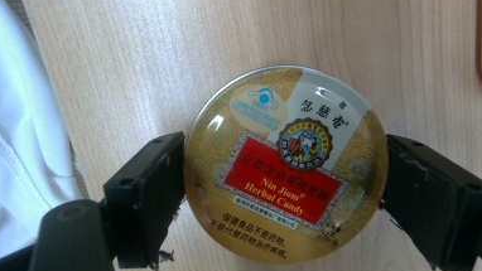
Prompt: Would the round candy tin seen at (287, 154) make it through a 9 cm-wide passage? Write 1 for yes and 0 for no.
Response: 1

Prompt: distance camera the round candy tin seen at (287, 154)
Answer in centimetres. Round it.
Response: Around 8 cm.

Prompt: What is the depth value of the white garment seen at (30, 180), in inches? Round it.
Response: Around 6 in.

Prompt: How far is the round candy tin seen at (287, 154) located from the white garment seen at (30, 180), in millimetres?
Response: Around 164 mm.

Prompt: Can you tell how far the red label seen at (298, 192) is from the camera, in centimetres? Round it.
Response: Around 8 cm.

